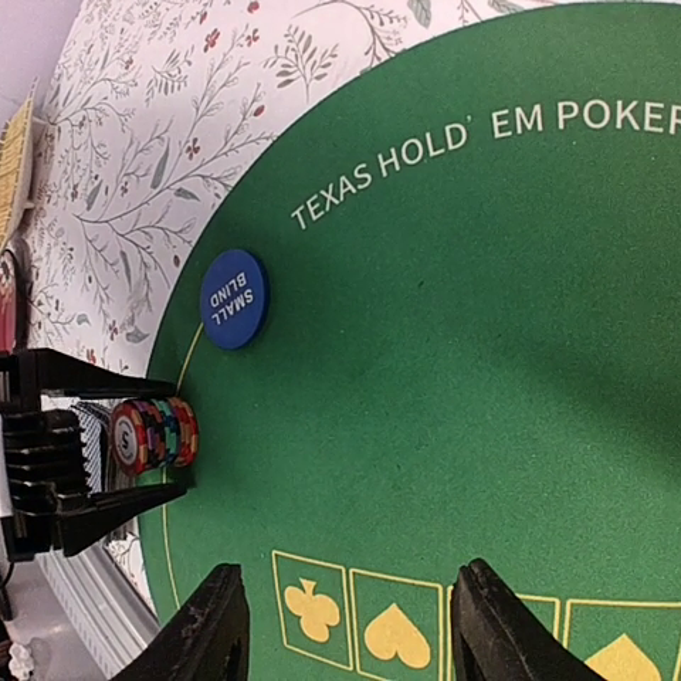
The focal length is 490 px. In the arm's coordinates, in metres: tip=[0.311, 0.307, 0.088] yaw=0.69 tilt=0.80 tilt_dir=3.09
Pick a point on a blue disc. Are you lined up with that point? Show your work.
Blue disc: at (234, 284)
Spot straight below the gripper: (484, 500)
Offset right in the picture ≈ -0.118 m
Offset up in the picture ≈ 0.087 m
Picture right, in the arm's axes = (cos(yaw), sin(yaw)) = (cos(0.69), sin(0.69)) = (0.771, 0.637)
Picture up, in the arm's axes = (-sin(yaw), cos(yaw)) = (-0.637, 0.771)
Move = offset right × picture right + offset up × picture up = -0.118 × (0.771, 0.637) + 0.087 × (-0.637, 0.771) = (-0.146, -0.008) m
Goal = tip + move = (0.311, 0.307) + (-0.146, -0.008) = (0.165, 0.299) m
Distance to move = √((-0.146)² + (-0.008)²) = 0.146 m
Lined up (within 0.02 m)? 0.146 ≥ 0.02, so no
